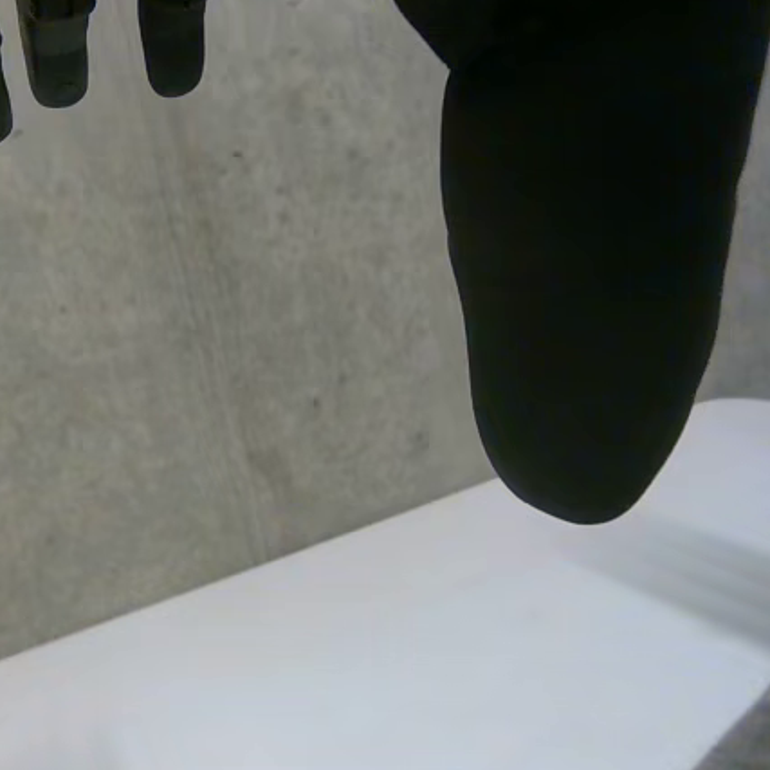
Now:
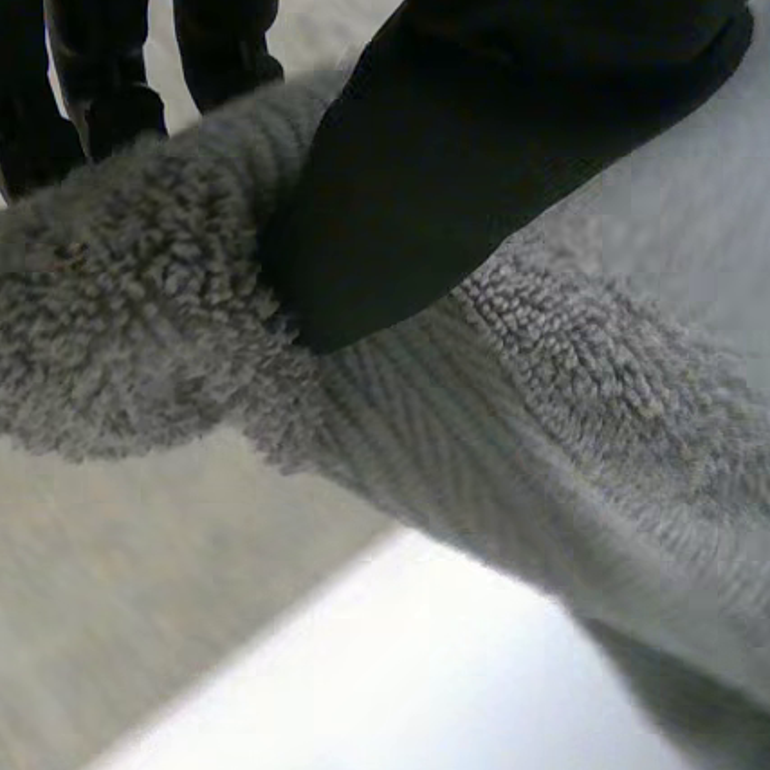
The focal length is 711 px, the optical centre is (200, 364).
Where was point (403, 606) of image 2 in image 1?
[189, 657]
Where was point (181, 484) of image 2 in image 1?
[32, 477]
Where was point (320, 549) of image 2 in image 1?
[141, 578]
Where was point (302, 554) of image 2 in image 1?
[123, 578]
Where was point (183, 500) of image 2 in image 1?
[29, 493]
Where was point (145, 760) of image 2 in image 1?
out of view
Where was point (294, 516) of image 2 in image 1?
[128, 541]
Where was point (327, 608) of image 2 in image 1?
[126, 635]
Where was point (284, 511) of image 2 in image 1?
[120, 533]
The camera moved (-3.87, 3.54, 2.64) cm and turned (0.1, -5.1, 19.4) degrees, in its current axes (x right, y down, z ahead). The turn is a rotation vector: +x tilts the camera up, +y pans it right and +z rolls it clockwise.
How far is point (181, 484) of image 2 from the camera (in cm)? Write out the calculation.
Same point in image 1: (32, 477)
Lens distortion: small
With the camera's turn undone = (32, 477) rotated by (-0.1, 5.1, -19.4) degrees = (143, 515)
Shift in x = 143 - 181 = -38 px
Pixels from centre = 143 - 200 = -57 px
Depth = (focal length · move right - pixels from centre · move ahead) / shift = (711 · (-3.87) - (-57) · 2.64) / (-38) = (-2751.57 - (-150.48)) / (-38) = -2601.09 / (-38) = 68.4 cm
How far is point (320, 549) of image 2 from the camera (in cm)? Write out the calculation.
Same point in image 1: (141, 578)
Lens distortion: small
With the camera's turn undone = (141, 578) rotated by (-0.1, 5.1, -19.4) degrees = (278, 576)
Shift in x = 278 - 320 = -42 px
Pixels from centre = 278 - 200 = 78 px
Depth = (focal length · move right - pixels from centre · move ahead) / shift = (711 · (-3.87) - 78 · 2.64) / (-42) = (-2751.57 - 205.92) / (-42) = -2957.49 / (-42) = 70.4 cm
